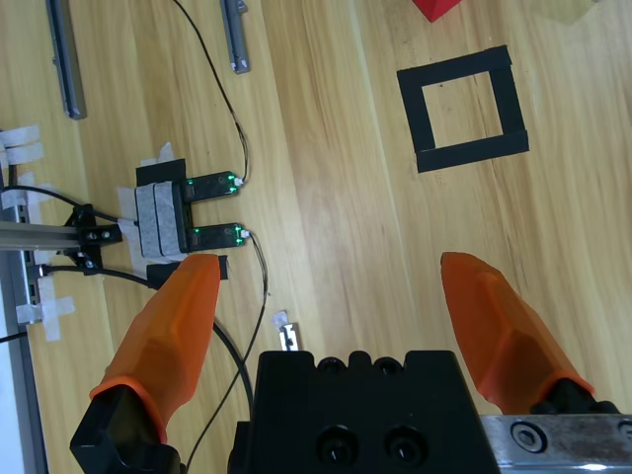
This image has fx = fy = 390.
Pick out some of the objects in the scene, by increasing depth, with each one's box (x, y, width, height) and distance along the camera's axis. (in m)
black square tape frame: [398, 45, 131, 128]; 0.360 m
black metal bracket: [220, 0, 30, 74]; 0.385 m
black metal bracket: [64, 204, 58, 66]; 0.399 m
black metal bracket: [46, 0, 41, 119]; 0.413 m

